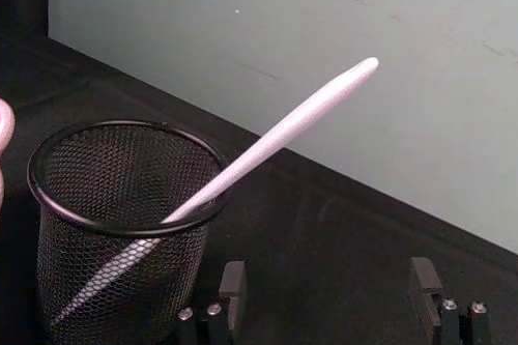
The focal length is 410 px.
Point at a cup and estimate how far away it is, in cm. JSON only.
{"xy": [167, 289], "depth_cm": 19.4}
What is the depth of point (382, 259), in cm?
34.0
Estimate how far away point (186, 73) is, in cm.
81.5
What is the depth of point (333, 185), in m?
0.411
